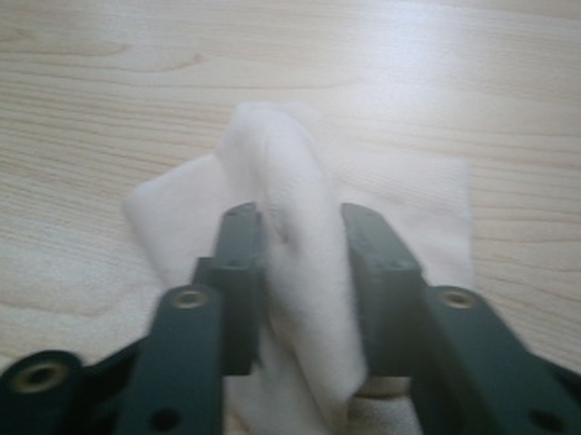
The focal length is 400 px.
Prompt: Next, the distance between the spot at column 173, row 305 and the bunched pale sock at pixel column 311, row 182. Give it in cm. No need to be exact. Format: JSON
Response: {"value_cm": 4}

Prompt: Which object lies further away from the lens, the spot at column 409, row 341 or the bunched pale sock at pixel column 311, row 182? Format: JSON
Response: {"value": "bunched pale sock at pixel column 311, row 182"}

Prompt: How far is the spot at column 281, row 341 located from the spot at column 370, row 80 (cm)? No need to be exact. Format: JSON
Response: {"value_cm": 11}

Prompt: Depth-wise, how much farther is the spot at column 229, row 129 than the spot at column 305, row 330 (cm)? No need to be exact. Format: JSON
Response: {"value_cm": 3}

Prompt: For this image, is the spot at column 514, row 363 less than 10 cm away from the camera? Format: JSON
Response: {"value": true}

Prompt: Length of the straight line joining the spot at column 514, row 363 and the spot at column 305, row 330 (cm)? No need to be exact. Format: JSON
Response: {"value_cm": 4}

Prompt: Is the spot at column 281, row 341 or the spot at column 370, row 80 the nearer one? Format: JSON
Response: {"value": "spot at column 281, row 341"}

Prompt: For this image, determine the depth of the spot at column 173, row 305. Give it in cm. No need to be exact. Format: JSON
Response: {"value_cm": 7}

